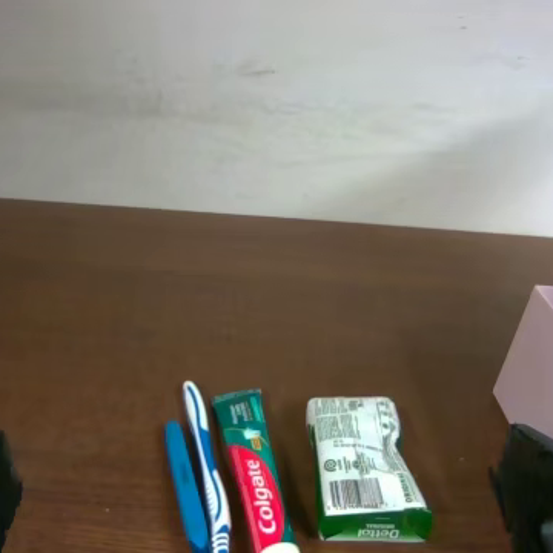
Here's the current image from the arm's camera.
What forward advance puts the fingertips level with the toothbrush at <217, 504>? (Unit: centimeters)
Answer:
roughly 11.2 cm
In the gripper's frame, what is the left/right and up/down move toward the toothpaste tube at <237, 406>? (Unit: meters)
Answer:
0.016 m to the left; 0.148 m down
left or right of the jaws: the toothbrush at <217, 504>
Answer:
left
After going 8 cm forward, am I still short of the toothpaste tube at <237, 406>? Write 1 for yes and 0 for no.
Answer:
1
